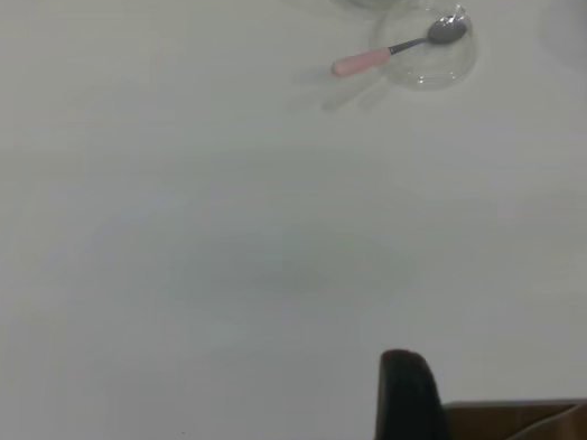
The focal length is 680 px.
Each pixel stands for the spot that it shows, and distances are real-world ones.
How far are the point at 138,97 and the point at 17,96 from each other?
9.7cm

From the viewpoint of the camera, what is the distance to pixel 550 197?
0.53 meters

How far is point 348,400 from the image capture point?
1.500ft

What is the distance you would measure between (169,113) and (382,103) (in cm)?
17.3

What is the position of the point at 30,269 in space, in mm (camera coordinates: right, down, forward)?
(-189, 36, 494)

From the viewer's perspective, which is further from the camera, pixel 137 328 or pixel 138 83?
pixel 138 83

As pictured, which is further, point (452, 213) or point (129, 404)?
point (452, 213)

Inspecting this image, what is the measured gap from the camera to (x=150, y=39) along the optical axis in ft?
1.94

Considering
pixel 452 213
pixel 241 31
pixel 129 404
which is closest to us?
pixel 129 404

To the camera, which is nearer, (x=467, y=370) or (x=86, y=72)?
(x=467, y=370)

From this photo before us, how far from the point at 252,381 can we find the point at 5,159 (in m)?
0.26

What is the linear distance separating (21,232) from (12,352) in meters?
0.09

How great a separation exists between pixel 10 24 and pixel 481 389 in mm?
481

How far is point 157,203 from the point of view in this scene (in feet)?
1.71

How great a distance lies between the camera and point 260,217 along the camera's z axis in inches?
20.32

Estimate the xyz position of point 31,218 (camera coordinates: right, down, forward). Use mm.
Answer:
(-194, -1, 512)

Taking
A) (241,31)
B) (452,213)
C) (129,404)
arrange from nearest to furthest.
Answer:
(129,404) → (452,213) → (241,31)

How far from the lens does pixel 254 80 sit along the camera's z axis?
574 mm

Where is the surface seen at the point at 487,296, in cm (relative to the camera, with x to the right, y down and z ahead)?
(13.9, 5.5, 49.2)

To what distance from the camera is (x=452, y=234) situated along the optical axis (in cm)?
51.3

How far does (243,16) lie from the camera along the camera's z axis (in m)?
0.60

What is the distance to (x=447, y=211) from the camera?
1.711ft

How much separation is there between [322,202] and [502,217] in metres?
0.14
